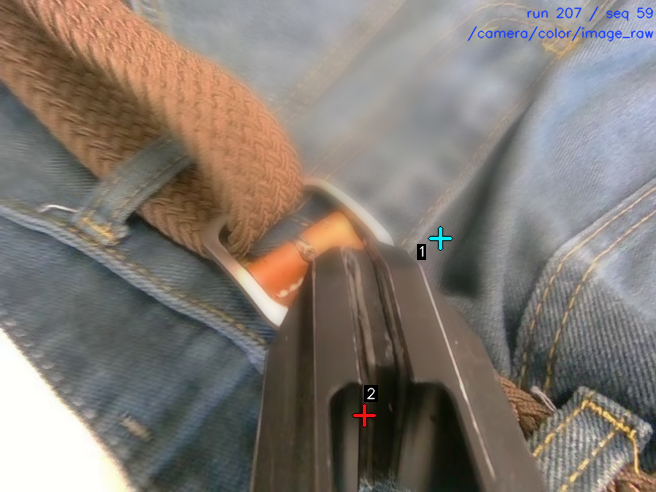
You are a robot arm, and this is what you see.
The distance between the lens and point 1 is 12.6 cm.
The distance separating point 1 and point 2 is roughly 7.6 cm.
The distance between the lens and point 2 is 6.1 cm.
